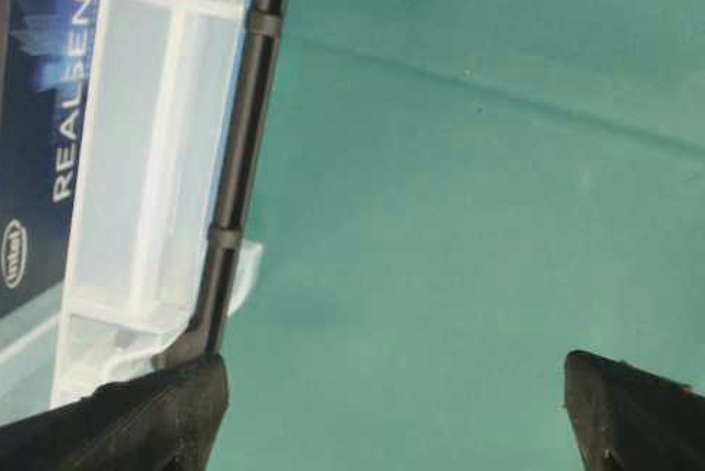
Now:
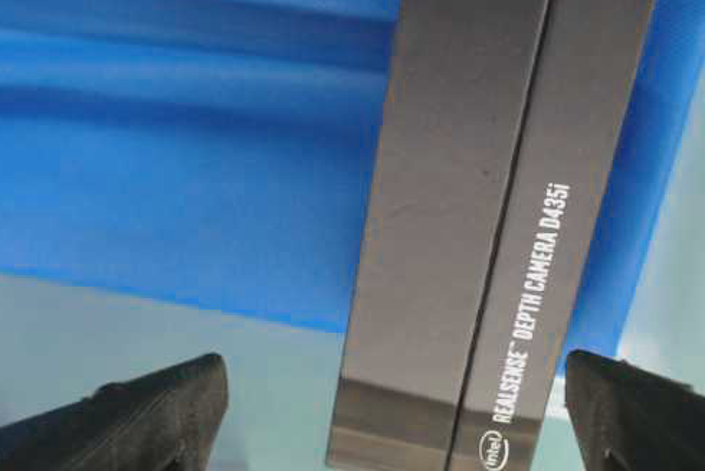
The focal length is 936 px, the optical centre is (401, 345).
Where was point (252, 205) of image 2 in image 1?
out of view
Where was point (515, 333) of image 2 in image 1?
out of view
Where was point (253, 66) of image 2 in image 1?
out of view
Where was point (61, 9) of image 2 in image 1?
out of view
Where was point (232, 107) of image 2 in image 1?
out of view
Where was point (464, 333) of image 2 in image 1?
out of view
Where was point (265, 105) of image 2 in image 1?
out of view
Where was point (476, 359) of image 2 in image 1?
out of view
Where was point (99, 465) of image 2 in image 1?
on the gripper
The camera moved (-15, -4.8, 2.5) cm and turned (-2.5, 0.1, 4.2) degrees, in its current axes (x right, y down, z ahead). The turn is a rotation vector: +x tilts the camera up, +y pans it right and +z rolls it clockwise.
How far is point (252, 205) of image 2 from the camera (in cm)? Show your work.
In image 1: out of view, so can't triangulate
Estimated depth ≈ 30.7 cm
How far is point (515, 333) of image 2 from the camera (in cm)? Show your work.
In image 1: out of view, so can't triangulate
Estimated depth ≈ 22.1 cm
